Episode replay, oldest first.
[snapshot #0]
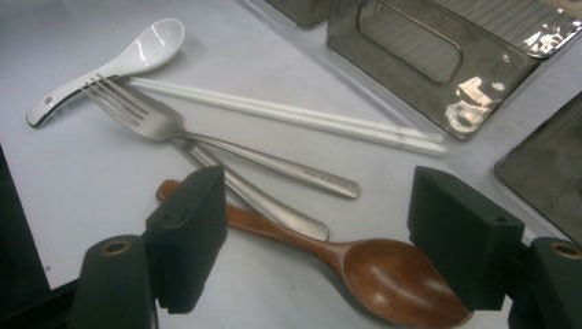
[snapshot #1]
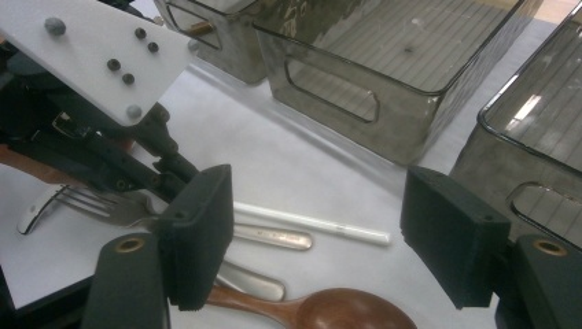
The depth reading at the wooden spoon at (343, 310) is 16.2 centimetres.
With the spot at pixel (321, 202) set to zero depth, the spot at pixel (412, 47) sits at 8.3 centimetres.
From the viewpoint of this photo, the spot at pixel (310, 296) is 17.3 centimetres away.
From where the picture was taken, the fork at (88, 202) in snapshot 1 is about 23.4 centimetres away.
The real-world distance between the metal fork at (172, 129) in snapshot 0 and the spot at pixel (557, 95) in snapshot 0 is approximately 31.4 centimetres.
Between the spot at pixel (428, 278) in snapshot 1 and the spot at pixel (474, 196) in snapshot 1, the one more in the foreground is the spot at pixel (474, 196) in snapshot 1.
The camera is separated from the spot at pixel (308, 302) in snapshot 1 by 17.1 centimetres.
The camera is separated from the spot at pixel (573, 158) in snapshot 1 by 21.1 centimetres.
